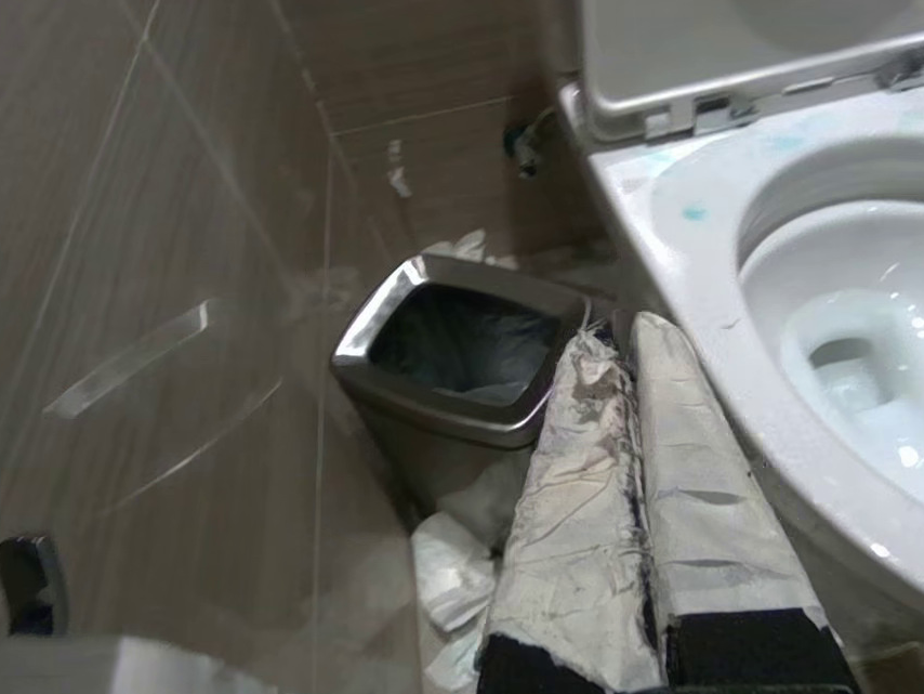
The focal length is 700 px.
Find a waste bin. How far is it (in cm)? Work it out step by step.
Pixel: (461, 330)
Opposite edges: (405, 481), (488, 265)
Span in the image = sqrt((488 - 405)**2 + (481 - 265)**2) = 231 px
Physical span ~ 25.4 cm
Distance from the camera = focal length * physical span / span in the image = 700 * 25.4 / 231 = 77.0 cm
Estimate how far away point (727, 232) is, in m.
0.545
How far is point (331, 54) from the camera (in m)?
0.930
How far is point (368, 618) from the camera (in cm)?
64.6
